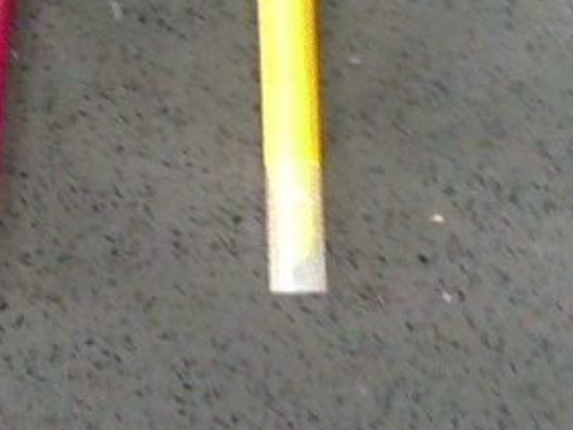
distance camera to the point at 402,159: 237 mm
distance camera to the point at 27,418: 213 mm
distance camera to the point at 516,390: 234 mm
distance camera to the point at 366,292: 231 mm
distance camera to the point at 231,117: 231 mm
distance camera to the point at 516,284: 238 mm
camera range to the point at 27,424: 213 mm
